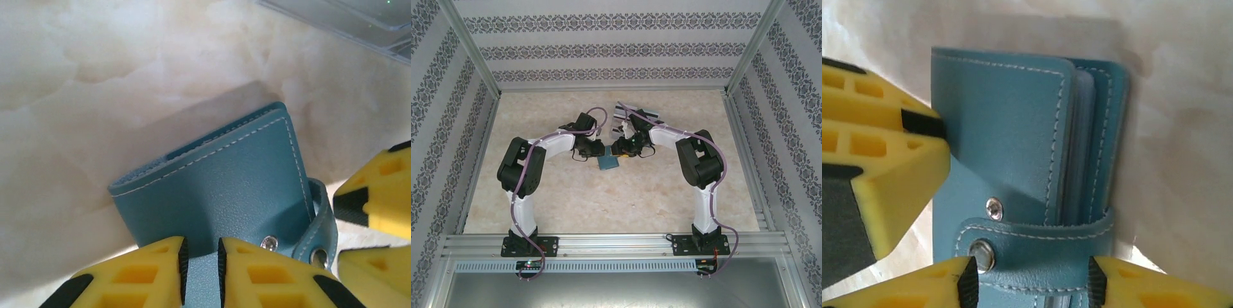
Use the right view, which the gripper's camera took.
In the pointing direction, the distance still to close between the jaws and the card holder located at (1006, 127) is 2.4 cm.
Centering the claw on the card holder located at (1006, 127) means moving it 0.8 cm left and 3.4 cm up.
